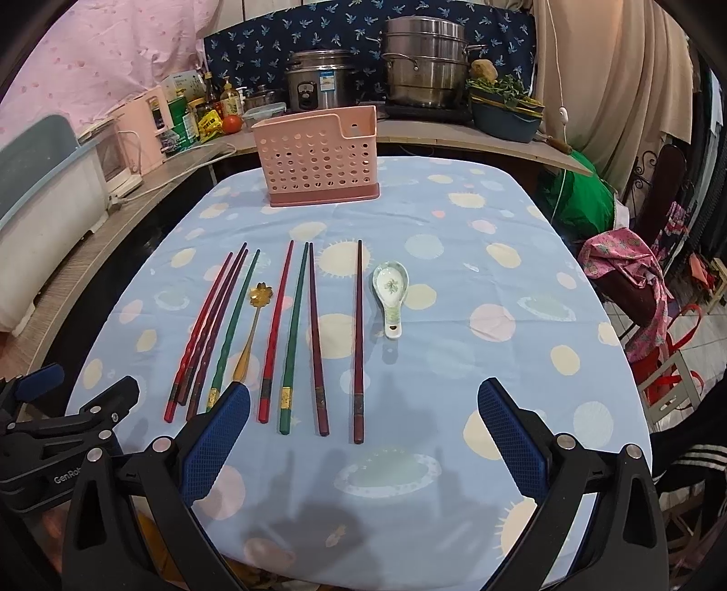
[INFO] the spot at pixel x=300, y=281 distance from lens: 307 millimetres
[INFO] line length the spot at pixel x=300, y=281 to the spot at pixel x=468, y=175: 408 millimetres
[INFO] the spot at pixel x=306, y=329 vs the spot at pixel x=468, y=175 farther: The spot at pixel x=468, y=175
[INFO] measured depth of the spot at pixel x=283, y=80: 919 millimetres
